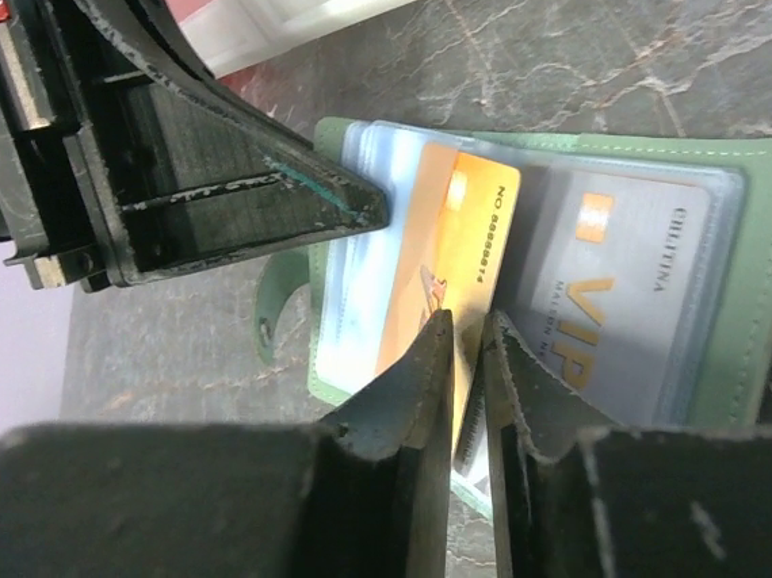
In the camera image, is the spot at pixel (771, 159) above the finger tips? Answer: yes
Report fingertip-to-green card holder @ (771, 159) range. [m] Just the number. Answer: 0.078
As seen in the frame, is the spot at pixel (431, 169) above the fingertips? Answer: yes
